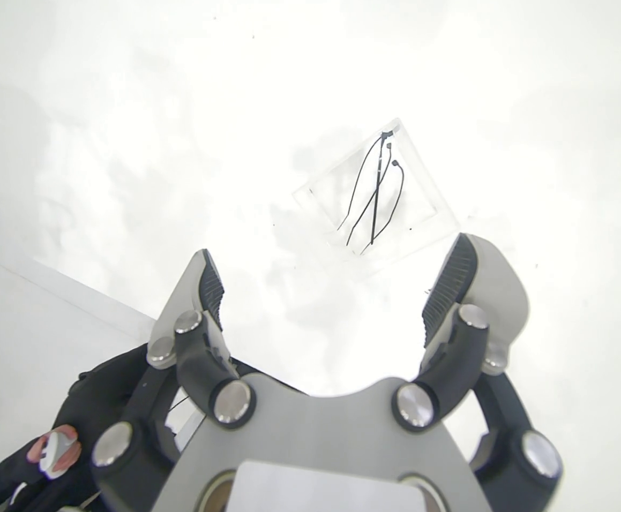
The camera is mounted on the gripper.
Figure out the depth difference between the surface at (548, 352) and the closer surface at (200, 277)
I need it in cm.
12 centimetres
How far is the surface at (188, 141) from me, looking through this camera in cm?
22 centimetres
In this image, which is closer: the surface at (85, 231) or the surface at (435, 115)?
the surface at (435, 115)
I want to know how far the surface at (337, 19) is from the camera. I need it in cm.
16 centimetres
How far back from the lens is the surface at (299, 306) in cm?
27 centimetres
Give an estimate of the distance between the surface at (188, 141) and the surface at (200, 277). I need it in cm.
17 centimetres
